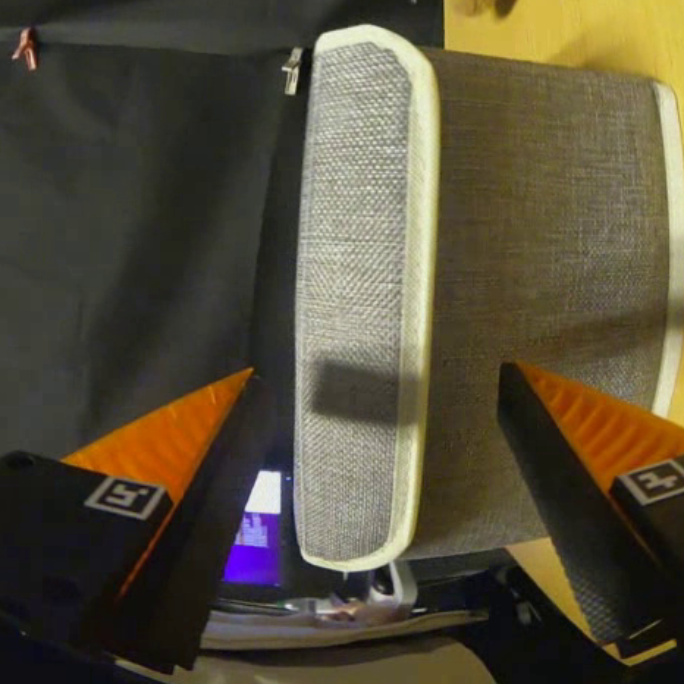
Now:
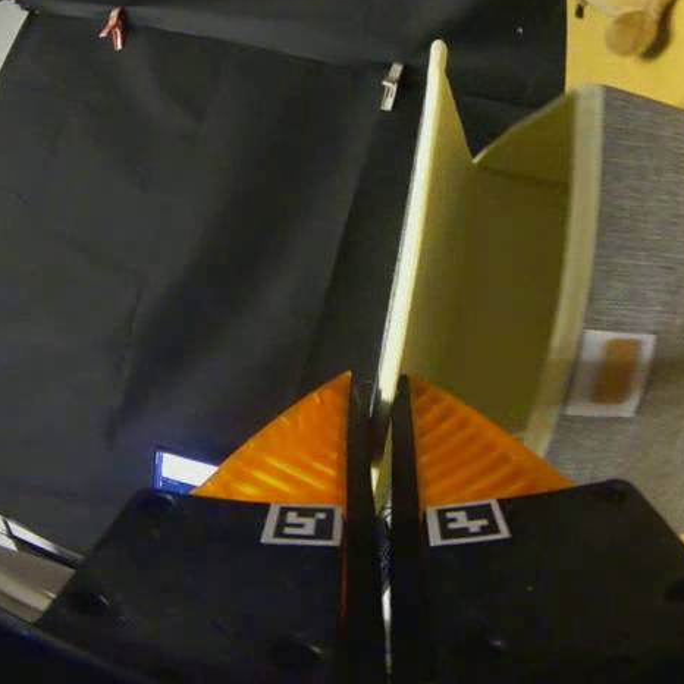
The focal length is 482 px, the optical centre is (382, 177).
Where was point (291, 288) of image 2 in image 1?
[221, 280]
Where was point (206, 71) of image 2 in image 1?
[114, 78]
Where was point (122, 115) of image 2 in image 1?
[43, 131]
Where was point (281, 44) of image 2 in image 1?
[181, 44]
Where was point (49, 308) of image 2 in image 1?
[6, 329]
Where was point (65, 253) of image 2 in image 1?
[11, 273]
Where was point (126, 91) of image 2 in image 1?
[44, 108]
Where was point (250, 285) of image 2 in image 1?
[183, 282]
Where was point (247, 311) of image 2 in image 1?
[184, 308]
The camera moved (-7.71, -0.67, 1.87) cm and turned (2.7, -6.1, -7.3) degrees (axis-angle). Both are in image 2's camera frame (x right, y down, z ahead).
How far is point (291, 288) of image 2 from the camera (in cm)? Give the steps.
Same point in image 1: (221, 280)
Lens distortion: too large to triangulate
Depth ≈ 93.7 cm
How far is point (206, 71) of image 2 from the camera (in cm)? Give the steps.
Same point in image 1: (114, 78)
Lens distortion: too large to triangulate
Depth ≈ 107.8 cm
